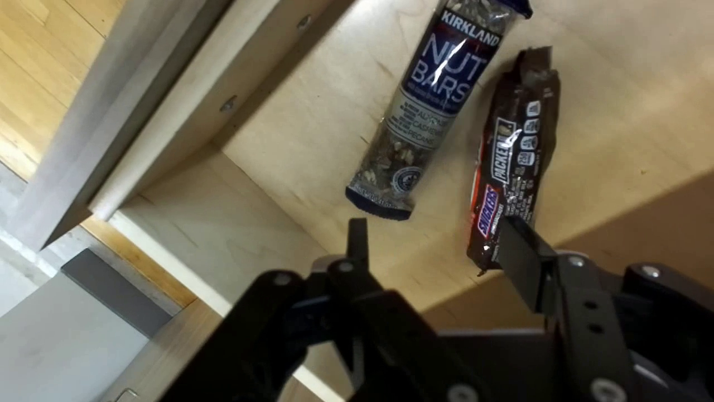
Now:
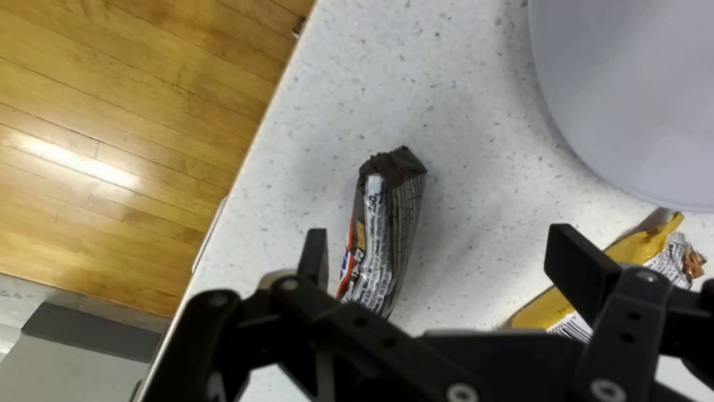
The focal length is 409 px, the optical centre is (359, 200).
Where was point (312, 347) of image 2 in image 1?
on the gripper
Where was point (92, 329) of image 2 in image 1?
[115, 287]
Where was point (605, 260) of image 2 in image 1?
on the gripper
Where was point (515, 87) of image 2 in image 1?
out of view
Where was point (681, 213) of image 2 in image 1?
out of view
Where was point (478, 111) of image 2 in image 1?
out of view
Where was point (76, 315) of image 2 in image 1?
[108, 269]
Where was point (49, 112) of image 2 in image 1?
hidden
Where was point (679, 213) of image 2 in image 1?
out of view
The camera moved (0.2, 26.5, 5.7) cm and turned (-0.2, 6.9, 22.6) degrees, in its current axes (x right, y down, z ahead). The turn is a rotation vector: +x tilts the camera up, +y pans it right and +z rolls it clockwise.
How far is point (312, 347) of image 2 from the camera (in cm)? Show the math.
Same point in image 1: it moves with the camera, so can't triangulate
Depth by eye ≈ 10.0 cm
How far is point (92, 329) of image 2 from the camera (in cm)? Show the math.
Same point in image 1: (115, 287)
Lens distortion: small
With the camera's turn undone = (115, 287) rotated by (0.2, -6.9, -22.6) degrees = (102, 396)
Shift in y = 396 - 329 = 67 px
Pixels from centre = 396 - 200 = 196 px
Depth = (focal length · move down - pixels from centre · move ahead) / shift = (409 · 26.5 - 196 · 5.7) / 67 = (10838.5 - 1117.2) / 67 = 9721.3 / 67 = 145.1 cm
